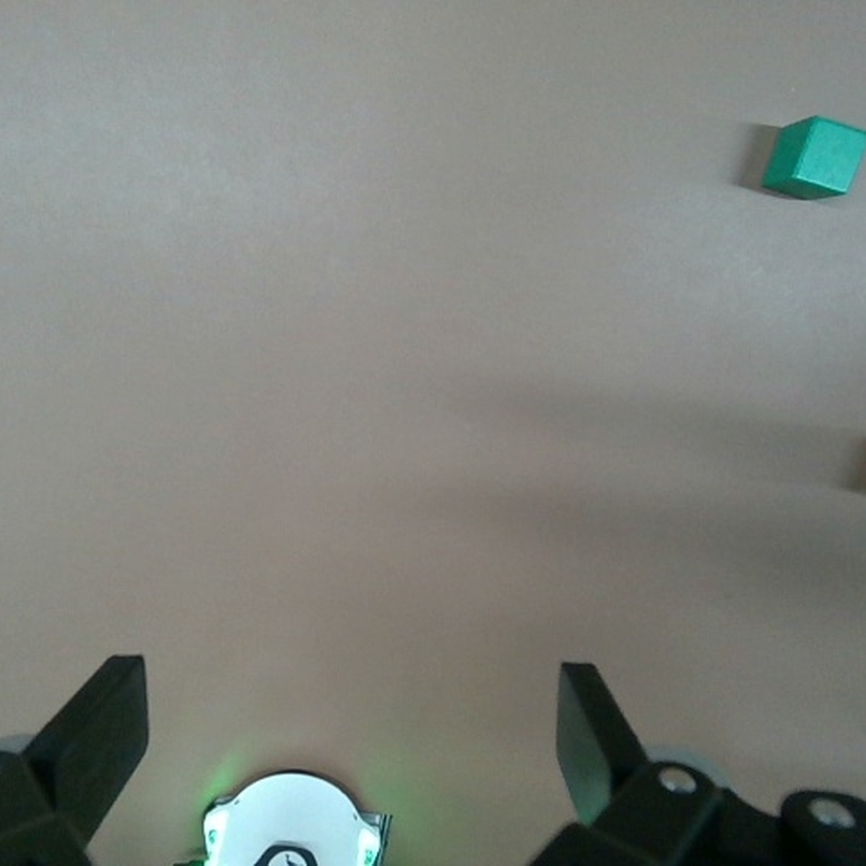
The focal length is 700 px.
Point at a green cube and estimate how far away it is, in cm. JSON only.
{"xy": [818, 152], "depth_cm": 55.3}
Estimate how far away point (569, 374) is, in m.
0.642
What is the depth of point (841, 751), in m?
0.748
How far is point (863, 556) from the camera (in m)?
0.694
